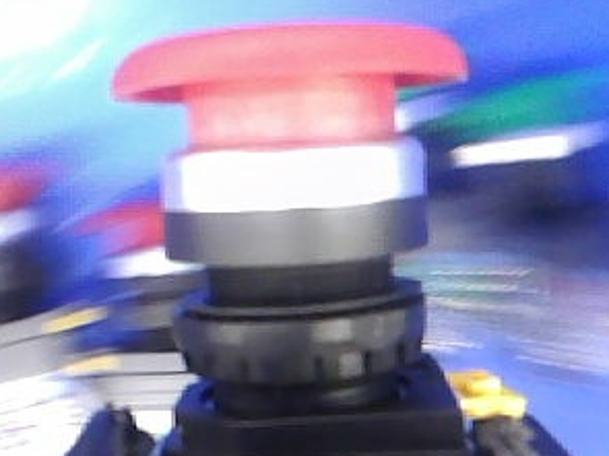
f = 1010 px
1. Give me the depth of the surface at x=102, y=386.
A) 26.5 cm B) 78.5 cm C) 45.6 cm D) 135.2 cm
A)
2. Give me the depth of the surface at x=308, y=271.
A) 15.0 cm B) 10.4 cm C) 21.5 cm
B)
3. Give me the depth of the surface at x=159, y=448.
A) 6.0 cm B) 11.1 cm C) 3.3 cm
B)
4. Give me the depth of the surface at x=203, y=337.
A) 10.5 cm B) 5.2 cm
A)
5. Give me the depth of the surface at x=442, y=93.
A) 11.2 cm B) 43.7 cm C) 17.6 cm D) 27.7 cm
D)
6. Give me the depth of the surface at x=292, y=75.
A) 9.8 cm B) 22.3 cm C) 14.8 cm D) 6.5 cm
A)
